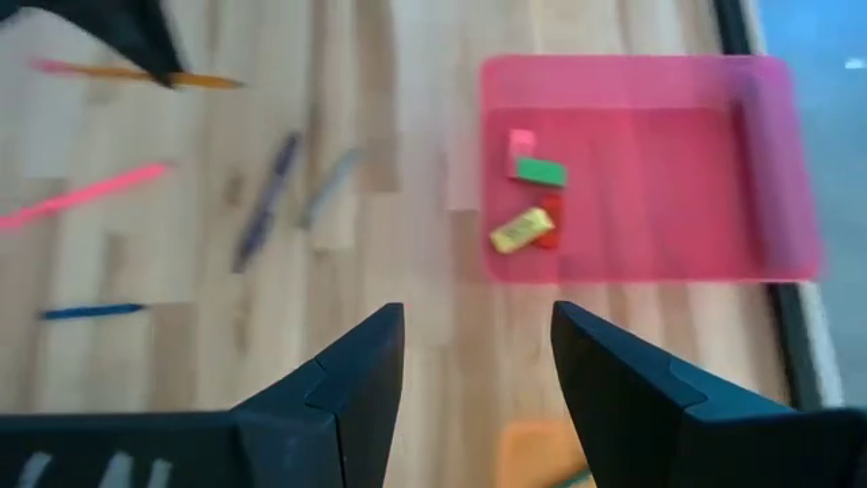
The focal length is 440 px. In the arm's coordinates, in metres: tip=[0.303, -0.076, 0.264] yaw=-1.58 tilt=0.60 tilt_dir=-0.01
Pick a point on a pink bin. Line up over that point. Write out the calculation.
Pink bin: pixel (667, 129)
Going straight down, the gripper lands at: (454, 344)
Offset right in the picture ≈ 0.204 m
Offset up in the picture ≈ 0.201 m
Picture right, in the arm's axes = (cos(yaw), sin(yaw)) = (cos(-1.58), sin(-1.58)) = (-0.009, -1.000)
Picture up, in the arm's axes = (-sin(yaw), cos(yaw)) = (1.000, -0.009)
Move = offset right × picture right + offset up × picture up = 0.204 × (-0.009, -1.000) + 0.201 × (1.000, -0.009) = (0.199, -0.206) m
New position = tip + move = (0.303, -0.076) + (0.199, -0.206) = (0.502, -0.282) m
Length of the move = √(0.199² + (-0.206)²) = 0.286 m
Lined up to begin with (within 0.02 m)? 0.286 ≥ 0.02, so no
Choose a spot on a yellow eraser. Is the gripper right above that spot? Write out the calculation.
Yellow eraser: pixel (531, 224)
Going straight down, the gripper lands at: (454, 344)
Offset right in the picture ≈ 0.068 m
Offset up in the picture ≈ 0.103 m
Picture right, in the arm's axes = (cos(yaw), sin(yaw)) = (cos(-1.58), sin(-1.58)) = (-0.009, -1.000)
Picture up, in the arm's axes = (-sin(yaw), cos(yaw)) = (1.000, -0.009)
Move = offset right × picture right + offset up × picture up = 0.068 × (-0.009, -1.000) + 0.103 × (1.000, -0.009) = (0.102, -0.069) m
New position = tip + move = (0.303, -0.076) + (0.102, -0.069) = (0.405, -0.145) m
Length of the move = √(0.102² + (-0.069)²) = 0.123 m
Lined up (within 0.02 m)? 0.123 ≥ 0.02, so no
